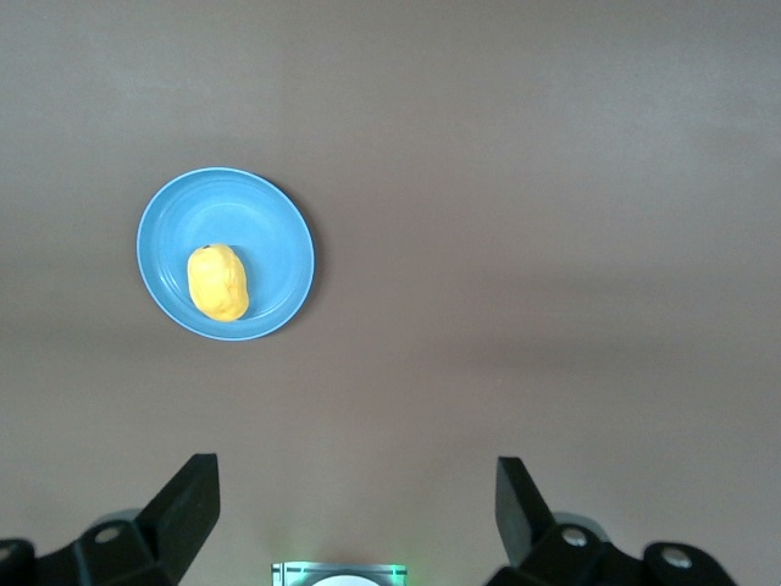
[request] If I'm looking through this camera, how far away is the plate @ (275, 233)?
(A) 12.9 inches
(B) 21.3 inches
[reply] B
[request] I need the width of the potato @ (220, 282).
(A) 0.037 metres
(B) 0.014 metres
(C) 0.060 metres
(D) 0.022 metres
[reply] C
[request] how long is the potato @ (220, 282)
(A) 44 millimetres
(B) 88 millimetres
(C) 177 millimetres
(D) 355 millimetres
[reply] B
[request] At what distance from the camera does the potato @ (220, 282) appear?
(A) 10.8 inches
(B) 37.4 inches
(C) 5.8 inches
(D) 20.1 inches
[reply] D
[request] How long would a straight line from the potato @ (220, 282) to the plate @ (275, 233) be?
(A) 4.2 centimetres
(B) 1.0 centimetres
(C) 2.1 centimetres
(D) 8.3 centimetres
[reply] D
